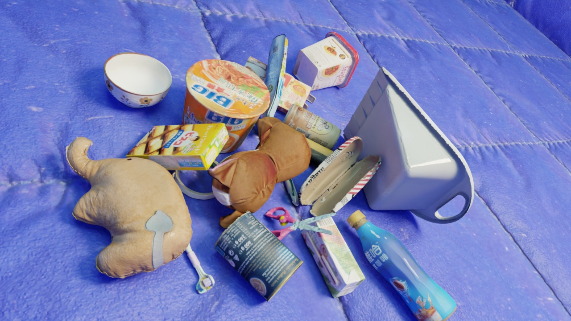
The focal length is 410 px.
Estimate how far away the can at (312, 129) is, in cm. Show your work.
Edge pixels: (286, 113), (337, 140)
Actual size ~ 11.9 cm
Size in the image = sqrt((337 - 286)**2 + (140 - 113)**2) = 58 px
Distance from the camera = focal length * actual size / size in the image = 410 * 11.9 / 58 = 84.1 cm
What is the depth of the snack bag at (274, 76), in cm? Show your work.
Edge pixels: (281, 34), (269, 117)
Actual size ~ 16.4 cm
Size in the image = sqrt((281 - 269)**2 + (117 - 34)**2) = 84 px
Distance from the camera = focal length * actual size / size in the image = 410 * 16.4 / 84 = 80.0 cm
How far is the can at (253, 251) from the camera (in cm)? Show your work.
Edge pixels: (227, 227), (285, 282)
Actual size ~ 11.7 cm
Size in the image = sqrt((285 - 227)**2 + (282 - 227)**2) = 80 px
Distance from the camera = focal length * actual size / size in the image = 410 * 11.7 / 80 = 60.0 cm
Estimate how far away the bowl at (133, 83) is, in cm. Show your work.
Edge pixels: (104, 79), (172, 79)
Actual size ~ 12.1 cm
Size in the image = 172 - 104 = 68 px
Distance from the camera = focal length * actual size / size in the image = 410 * 12.1 / 68 = 73.0 cm
